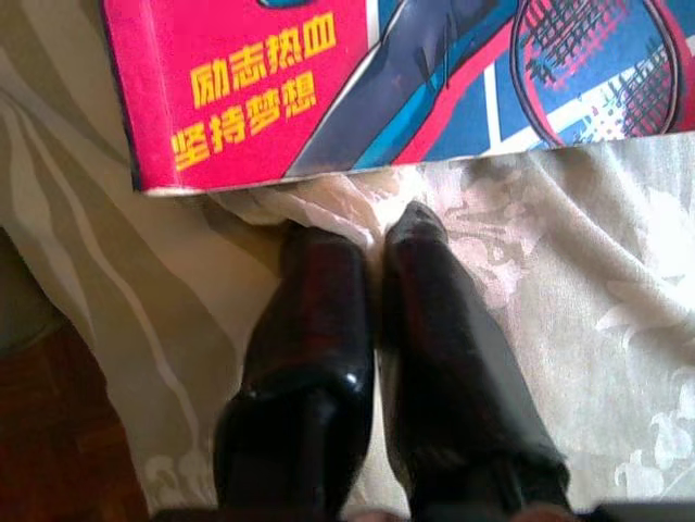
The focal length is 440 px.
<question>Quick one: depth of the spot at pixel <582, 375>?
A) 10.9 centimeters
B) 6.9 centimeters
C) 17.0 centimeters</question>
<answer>A) 10.9 centimeters</answer>
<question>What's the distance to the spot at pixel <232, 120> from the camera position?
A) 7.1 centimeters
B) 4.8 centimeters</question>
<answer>A) 7.1 centimeters</answer>
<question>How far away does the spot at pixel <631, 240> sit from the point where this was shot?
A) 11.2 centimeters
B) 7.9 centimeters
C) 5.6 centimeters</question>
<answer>A) 11.2 centimeters</answer>
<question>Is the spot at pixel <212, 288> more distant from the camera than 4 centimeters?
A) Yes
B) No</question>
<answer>A) Yes</answer>
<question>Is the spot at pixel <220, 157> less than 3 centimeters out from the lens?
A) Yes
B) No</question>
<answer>B) No</answer>
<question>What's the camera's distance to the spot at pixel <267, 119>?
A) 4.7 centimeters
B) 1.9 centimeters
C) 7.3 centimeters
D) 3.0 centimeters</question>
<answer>C) 7.3 centimeters</answer>
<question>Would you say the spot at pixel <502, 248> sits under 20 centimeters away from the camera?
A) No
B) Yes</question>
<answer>B) Yes</answer>
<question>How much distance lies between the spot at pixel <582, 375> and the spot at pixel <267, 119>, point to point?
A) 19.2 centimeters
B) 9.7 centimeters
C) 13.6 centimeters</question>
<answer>B) 9.7 centimeters</answer>
